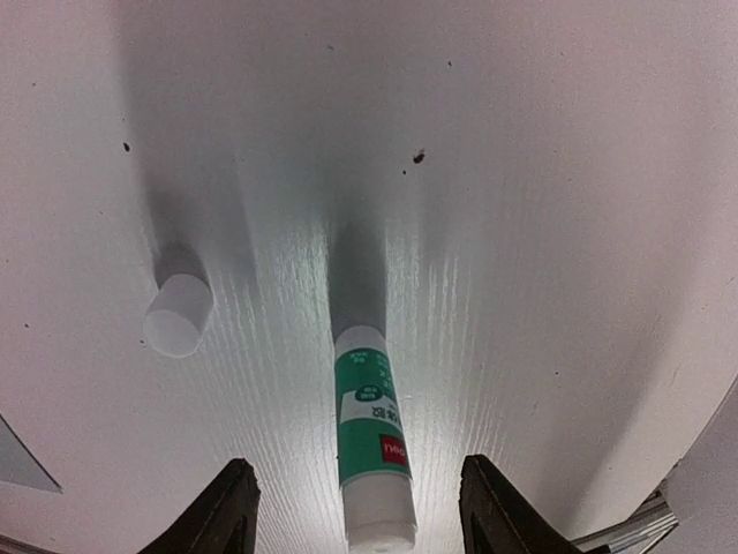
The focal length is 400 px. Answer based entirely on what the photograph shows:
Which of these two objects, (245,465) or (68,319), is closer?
(245,465)

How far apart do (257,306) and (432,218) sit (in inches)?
2.60

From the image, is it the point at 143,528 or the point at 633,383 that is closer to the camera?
the point at 633,383

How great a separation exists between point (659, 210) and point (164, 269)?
0.189 m

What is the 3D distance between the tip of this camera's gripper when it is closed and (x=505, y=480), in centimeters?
3.8

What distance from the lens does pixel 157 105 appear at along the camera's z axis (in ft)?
0.320

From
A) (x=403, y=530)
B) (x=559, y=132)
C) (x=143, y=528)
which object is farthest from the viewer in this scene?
(x=143, y=528)

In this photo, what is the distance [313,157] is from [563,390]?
6.21 inches

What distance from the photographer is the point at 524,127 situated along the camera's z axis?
4.31 inches

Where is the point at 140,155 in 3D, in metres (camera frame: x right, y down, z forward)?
(-0.067, -0.037, 0.104)

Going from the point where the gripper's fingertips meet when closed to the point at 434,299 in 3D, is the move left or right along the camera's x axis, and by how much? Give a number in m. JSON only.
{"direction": "right", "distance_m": 0.027}

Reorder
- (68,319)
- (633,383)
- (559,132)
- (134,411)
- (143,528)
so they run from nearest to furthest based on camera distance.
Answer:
(559,132) < (68,319) < (134,411) < (633,383) < (143,528)

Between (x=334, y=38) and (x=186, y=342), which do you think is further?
(x=186, y=342)

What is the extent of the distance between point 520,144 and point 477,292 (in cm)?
5.4

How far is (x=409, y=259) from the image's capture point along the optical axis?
0.425ft

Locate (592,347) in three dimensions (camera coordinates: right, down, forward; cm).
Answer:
(10.7, 3.2, 16.0)

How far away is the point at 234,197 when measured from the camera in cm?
11.4

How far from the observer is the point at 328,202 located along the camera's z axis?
4.64 inches

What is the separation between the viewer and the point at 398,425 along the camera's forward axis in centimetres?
10.8

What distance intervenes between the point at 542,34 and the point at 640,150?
0.058 meters

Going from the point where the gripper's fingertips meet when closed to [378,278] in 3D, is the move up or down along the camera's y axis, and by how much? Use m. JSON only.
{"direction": "up", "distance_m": 0.052}

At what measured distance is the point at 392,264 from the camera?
0.427 ft

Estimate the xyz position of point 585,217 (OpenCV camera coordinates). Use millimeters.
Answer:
(81, -22, 127)

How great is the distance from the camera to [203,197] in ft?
0.372

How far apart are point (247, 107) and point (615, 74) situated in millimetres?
118

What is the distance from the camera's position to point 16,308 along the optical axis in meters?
0.126

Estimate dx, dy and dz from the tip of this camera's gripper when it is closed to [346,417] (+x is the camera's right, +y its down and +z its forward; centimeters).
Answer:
(-0.3, -1.2, 1.5)
